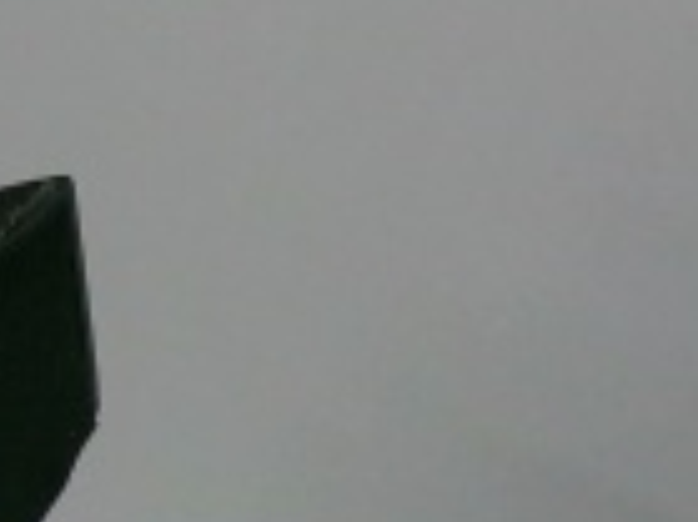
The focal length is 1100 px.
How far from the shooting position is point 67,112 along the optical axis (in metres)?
0.296

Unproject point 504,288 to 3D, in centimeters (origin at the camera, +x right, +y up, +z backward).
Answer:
(3.3, -0.5, -22.5)

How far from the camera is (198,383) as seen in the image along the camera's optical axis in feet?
0.742

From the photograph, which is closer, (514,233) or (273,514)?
(273,514)

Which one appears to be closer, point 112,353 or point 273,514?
point 273,514

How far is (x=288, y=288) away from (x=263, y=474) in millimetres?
44

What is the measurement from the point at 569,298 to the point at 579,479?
4.0 cm

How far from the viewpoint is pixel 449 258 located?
234mm

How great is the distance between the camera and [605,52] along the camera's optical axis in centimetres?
26.8

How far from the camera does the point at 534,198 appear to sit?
0.788 feet

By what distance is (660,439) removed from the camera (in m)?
0.195

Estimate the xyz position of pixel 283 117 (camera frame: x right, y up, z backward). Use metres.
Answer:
(-0.016, 0.036, -0.277)

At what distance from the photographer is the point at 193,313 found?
0.783 ft

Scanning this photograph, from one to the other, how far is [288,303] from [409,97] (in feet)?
0.221

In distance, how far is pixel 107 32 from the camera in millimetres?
318

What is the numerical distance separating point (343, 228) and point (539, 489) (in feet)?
0.258

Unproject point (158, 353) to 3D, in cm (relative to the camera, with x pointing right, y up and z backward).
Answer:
(-3.8, -1.8, -23.4)

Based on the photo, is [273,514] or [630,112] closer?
[273,514]

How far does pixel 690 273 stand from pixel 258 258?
0.306 ft

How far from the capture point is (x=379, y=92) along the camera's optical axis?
0.275m

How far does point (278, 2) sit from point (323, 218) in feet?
0.296
